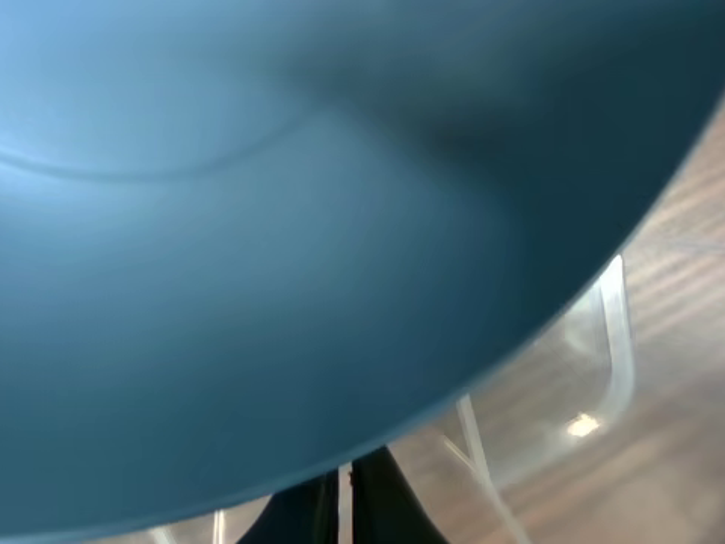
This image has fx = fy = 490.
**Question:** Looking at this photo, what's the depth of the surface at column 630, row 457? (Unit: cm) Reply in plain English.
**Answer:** The depth is 20.7 centimetres.

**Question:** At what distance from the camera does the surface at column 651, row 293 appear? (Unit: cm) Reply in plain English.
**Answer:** The surface at column 651, row 293 sits about 18.8 centimetres away.

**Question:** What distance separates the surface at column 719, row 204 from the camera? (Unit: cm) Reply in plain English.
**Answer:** It's 18.8 centimetres away.

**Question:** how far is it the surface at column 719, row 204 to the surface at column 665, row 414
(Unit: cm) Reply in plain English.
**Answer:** Straight line: 8.8 centimetres.

